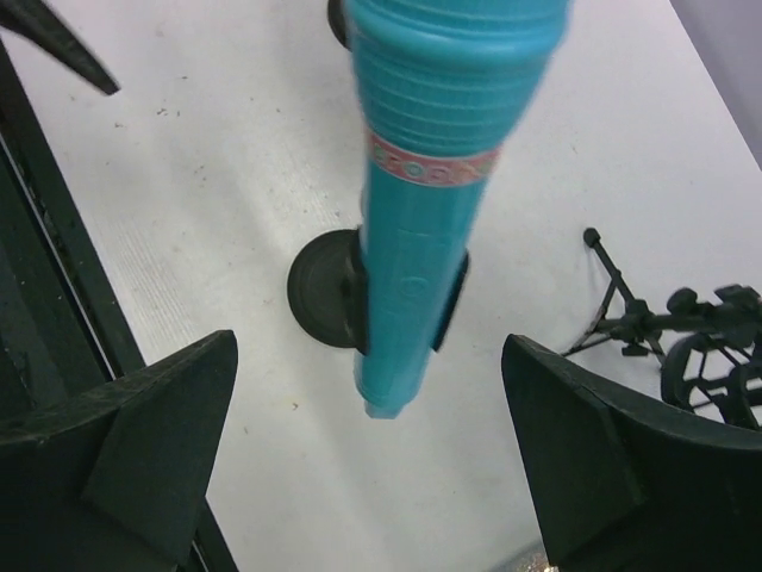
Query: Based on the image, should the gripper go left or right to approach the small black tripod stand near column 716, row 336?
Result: right
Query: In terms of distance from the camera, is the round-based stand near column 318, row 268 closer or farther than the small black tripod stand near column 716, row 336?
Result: farther
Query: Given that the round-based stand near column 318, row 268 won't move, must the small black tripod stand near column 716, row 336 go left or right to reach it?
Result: left
